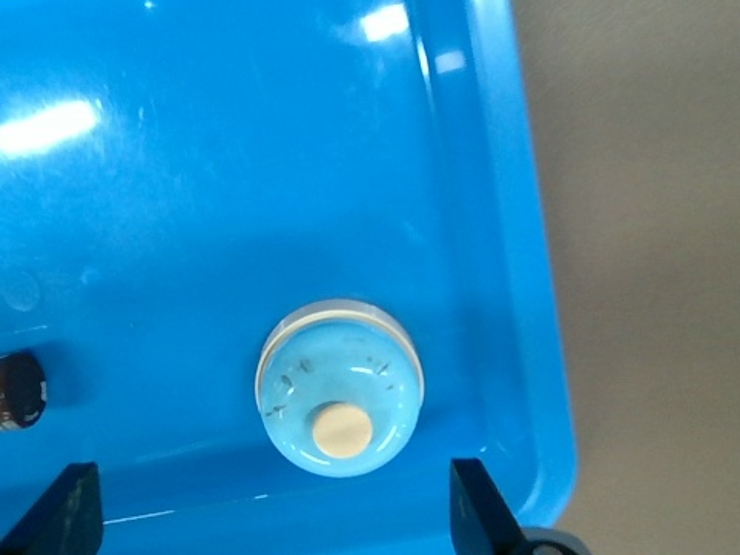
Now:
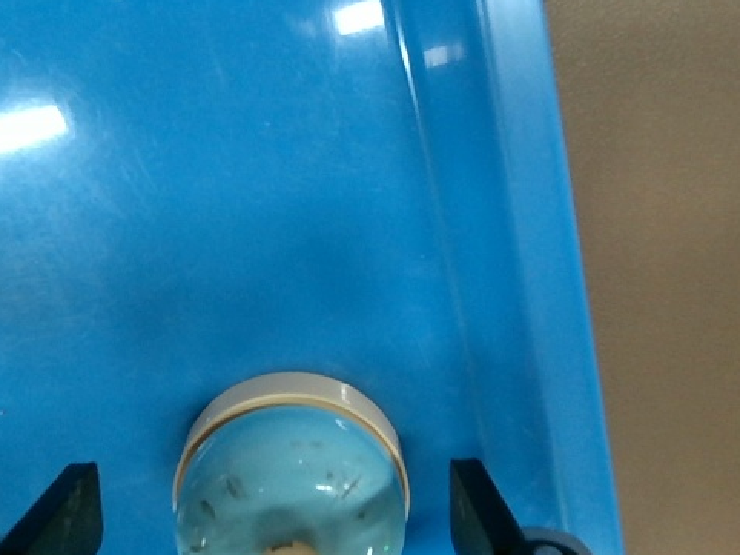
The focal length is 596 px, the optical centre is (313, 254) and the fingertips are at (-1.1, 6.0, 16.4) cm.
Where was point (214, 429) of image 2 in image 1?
[286, 334]
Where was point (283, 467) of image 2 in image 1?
[337, 353]
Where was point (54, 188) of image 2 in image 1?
[175, 163]
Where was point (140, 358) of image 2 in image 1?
[233, 288]
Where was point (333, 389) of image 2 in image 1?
[369, 310]
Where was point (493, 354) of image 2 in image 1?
[485, 306]
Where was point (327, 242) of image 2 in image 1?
[367, 207]
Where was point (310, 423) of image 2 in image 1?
[354, 328]
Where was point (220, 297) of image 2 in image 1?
[290, 244]
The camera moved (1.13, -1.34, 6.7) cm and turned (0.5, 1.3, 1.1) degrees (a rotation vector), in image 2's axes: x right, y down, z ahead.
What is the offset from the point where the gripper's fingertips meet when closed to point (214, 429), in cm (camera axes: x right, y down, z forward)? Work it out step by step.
Match in image 1: (286, 334)
Lens distortion: small
Without the rotation = (286, 334) rotated by (-0.5, -1.3, -1.1) degrees = (274, 340)
Parallax in y = 340 - 429 = -89 px
Pixels from centre = 340 - 254 = 86 px
Depth = (focal length * move down - pixels from centre * move ahead) / parallax = (596 * (-1.34) - 86 * 6.7) / (-89) = (-798.64 - 576.2) / (-89) = -1374.84 / (-89) = 15.4 cm
Right of the camera = (x - centre x) * depth / focal length = (214 - 313) * 15.4 / 596 = -2.6 cm
Down from the camera = (y - centre y) * depth / focal length = (429 - 254) * 15.4 / 596 = 4.5 cm
Offset = (right, down, depth) - fingertips = (-2.6, 4.5, 15.4) - (-1.1, 6.0, 16.4) = (-1.5, -1.5, -1.0) cm
Between the fingers? maybe
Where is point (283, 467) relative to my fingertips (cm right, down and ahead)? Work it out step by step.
Match in image 1: (337, 353)
Lens distortion: small
Without the rotation = (337, 353) rotated by (-0.5, -1.3, -1.1) degrees = (325, 358)
Parallax in y = 358 - 467 = -109 px
Pixels from centre = 358 - 254 = 104 px
Depth = (focal length * move down - pixels from centre * move ahead) / parallax = (596 * (-1.34) - 104 * 6.7) / (-109) = (-798.64 - 696.8) / (-109) = -1495.44 / (-109) = 13.7 cm
Right of the camera = (x - centre x) * depth / focal length = (283 - 313) * 13.7 / 596 = -0.7 cm
Down from the camera = (y - centre y) * depth / focal length = (467 - 254) * 13.7 / 596 = 4.9 cm
Offset = (right, down, depth) - fingertips = (-0.7, 4.9, 13.7) - (-1.1, 6.0, 16.4) = (0.4, -1.1, -2.7) cm
Between the fingers? maybe
